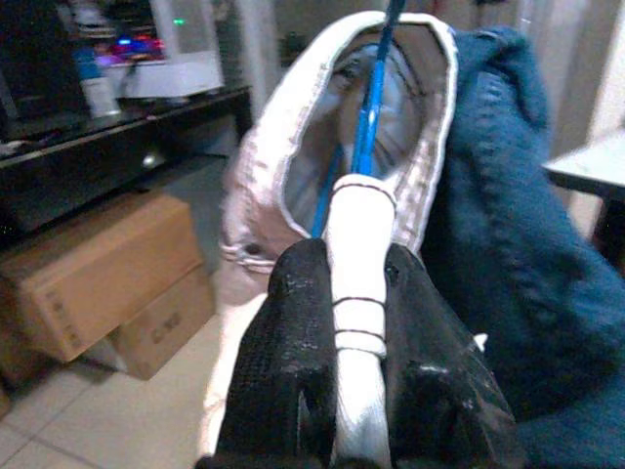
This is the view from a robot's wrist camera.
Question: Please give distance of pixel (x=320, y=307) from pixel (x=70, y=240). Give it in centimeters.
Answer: Approximately 104.2 cm

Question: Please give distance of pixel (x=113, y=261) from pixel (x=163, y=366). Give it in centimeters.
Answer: Approximately 35.7 cm

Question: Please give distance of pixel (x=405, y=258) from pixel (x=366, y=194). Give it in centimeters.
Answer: Approximately 1.6 cm

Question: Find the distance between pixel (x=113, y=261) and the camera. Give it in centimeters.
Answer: Approximately 90.8 cm

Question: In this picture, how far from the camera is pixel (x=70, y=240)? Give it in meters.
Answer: Approximately 0.930 m

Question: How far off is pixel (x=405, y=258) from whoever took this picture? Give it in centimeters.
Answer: Approximately 8.2 cm

